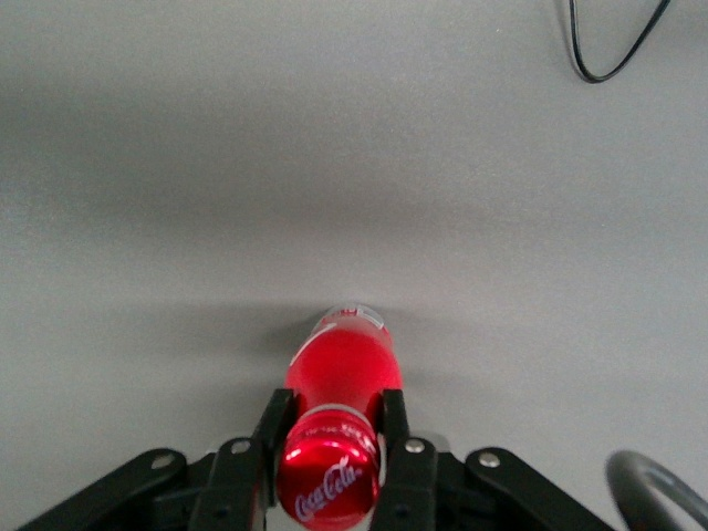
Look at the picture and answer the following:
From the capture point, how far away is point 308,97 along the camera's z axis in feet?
0.919

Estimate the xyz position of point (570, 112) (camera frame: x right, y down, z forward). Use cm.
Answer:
(14.3, -10.4, 28.6)

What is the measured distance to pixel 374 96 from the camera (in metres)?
0.282

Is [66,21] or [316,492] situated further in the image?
[66,21]

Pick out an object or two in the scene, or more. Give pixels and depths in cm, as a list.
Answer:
- coke bottle (337, 382): 14.3 cm

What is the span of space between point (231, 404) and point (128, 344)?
78mm

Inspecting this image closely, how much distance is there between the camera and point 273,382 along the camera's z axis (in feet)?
0.930

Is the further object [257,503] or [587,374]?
[587,374]

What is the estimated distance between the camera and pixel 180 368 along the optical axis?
281 millimetres

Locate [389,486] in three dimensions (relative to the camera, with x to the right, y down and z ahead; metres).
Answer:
(0.007, 0.047, 0.091)

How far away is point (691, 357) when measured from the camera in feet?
0.967

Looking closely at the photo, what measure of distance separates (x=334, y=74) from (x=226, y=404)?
23.0 centimetres

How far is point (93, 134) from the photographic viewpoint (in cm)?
27.6

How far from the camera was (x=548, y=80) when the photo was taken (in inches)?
11.21

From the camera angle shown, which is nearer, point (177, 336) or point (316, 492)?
point (316, 492)

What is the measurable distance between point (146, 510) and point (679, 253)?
340 millimetres

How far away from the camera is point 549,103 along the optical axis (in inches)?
11.24

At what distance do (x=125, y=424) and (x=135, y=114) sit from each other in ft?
0.671
